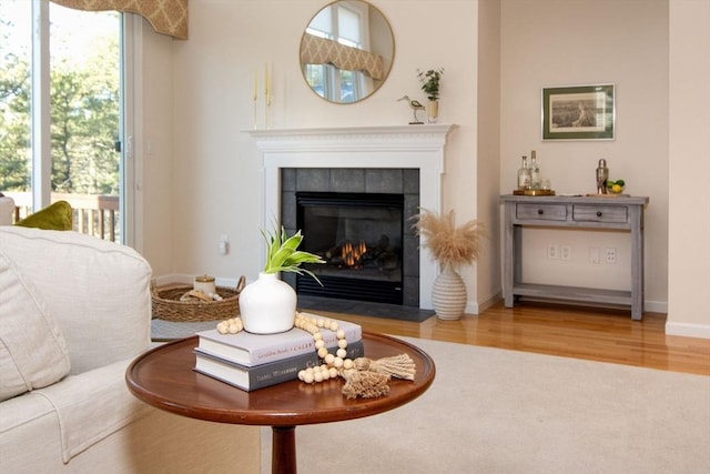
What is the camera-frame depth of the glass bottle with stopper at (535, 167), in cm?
481.6
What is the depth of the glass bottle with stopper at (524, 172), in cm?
484.4
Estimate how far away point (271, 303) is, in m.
1.266
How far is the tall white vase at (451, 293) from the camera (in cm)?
443.8
